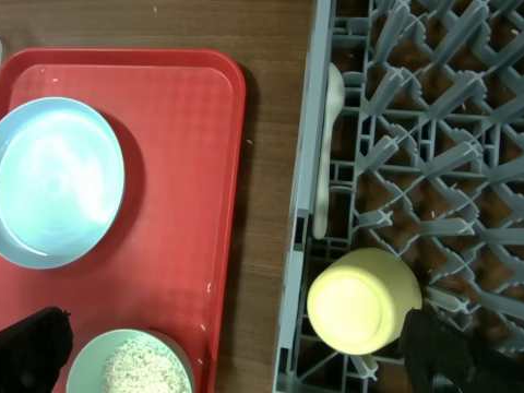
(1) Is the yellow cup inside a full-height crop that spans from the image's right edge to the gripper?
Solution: yes
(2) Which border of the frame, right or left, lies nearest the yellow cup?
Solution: right
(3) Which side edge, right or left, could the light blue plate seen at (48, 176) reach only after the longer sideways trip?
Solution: right
